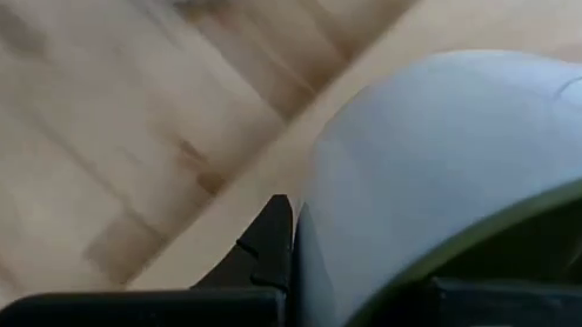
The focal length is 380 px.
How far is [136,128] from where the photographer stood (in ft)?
0.63

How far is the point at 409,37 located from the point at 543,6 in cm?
5.4

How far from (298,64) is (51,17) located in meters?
0.12

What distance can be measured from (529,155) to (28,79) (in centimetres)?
21.2

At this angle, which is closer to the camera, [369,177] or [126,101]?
[369,177]

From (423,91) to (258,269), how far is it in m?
0.06

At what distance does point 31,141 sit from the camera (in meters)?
0.19

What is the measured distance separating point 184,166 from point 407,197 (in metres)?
0.15

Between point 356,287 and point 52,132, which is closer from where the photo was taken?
point 356,287

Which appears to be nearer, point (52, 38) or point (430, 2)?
point (430, 2)

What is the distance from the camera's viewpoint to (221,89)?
0.19 metres

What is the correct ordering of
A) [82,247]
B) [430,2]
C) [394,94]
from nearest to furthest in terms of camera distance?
[394,94] < [430,2] < [82,247]

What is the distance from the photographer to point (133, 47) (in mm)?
184

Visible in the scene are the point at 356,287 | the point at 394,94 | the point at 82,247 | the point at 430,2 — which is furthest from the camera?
the point at 82,247

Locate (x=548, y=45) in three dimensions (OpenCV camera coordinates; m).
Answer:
(0.103, -0.048, 0.157)

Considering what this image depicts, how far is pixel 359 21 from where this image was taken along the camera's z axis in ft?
0.63

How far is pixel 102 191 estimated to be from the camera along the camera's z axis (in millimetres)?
199

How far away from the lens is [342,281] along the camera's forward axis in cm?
6.8

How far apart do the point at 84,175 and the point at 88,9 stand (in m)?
0.09

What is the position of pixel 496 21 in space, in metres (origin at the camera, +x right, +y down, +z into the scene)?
(0.081, -0.056, 0.153)

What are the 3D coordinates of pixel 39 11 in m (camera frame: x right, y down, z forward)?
(-0.123, -0.074, 0.175)

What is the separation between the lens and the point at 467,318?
3.7 centimetres

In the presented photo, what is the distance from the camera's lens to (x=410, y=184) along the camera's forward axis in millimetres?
68
